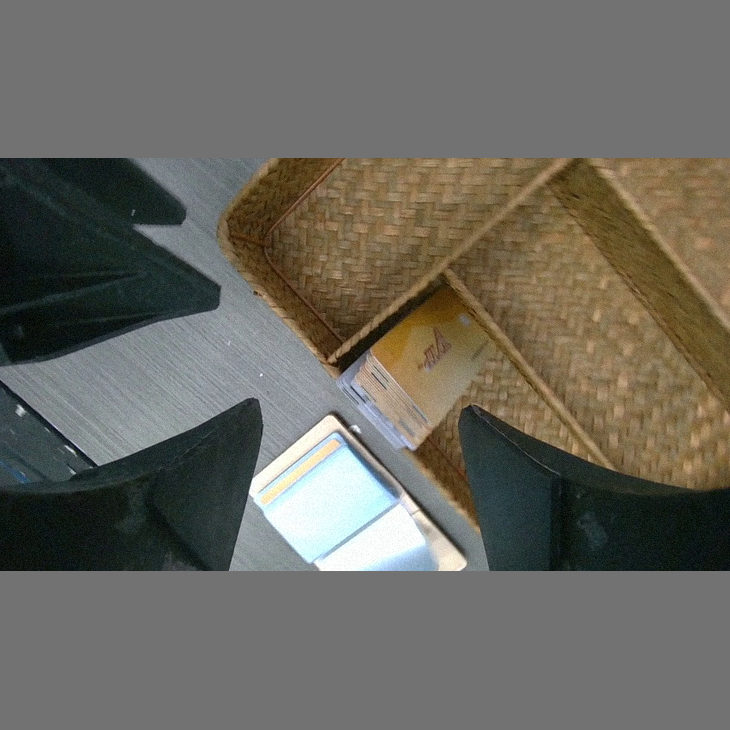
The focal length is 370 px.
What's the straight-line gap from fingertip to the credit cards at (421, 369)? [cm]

7.7 centimetres

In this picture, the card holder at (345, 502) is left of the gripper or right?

Left

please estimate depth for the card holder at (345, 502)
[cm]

28.6 centimetres

